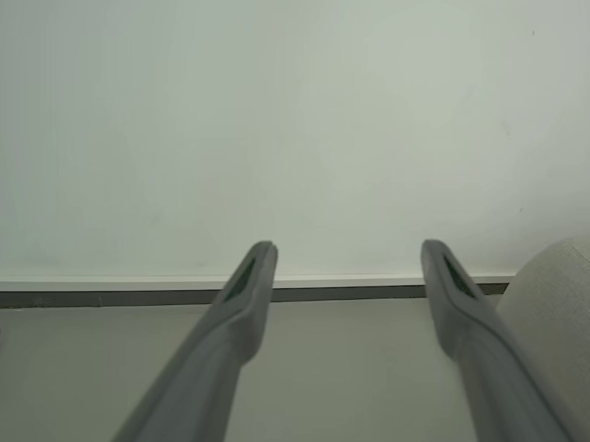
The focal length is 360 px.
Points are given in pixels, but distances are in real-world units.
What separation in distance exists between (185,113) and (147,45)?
10.0 centimetres

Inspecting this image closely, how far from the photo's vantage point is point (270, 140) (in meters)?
0.604

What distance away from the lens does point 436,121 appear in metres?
0.621

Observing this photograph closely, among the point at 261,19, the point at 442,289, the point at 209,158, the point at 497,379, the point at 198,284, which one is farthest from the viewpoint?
the point at 198,284

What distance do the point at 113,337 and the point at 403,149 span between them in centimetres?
62.5

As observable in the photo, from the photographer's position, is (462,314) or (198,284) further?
(198,284)

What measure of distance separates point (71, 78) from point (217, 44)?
0.668 ft

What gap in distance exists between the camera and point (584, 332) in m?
0.438

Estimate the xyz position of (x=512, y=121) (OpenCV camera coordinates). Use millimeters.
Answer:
(415, -191, 638)

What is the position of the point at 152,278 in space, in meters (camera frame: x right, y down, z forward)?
(-0.268, 0.109, 0.714)

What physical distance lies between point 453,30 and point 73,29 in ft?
1.786

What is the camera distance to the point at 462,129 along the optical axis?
2.079ft

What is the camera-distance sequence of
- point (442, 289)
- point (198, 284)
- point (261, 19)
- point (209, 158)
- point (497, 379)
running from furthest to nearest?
1. point (198, 284)
2. point (209, 158)
3. point (261, 19)
4. point (442, 289)
5. point (497, 379)

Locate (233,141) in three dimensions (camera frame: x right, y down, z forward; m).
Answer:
(-0.097, -0.129, 0.598)

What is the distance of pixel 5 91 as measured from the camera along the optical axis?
522 millimetres

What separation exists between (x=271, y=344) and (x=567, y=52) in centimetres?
76.8

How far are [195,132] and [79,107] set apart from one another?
0.159 meters

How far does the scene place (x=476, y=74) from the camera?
0.582m

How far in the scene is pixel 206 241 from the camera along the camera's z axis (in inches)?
27.16

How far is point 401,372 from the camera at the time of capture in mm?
668

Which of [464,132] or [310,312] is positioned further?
[310,312]

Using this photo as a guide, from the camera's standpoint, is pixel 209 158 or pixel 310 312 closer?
pixel 209 158

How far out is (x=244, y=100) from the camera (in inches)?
22.31
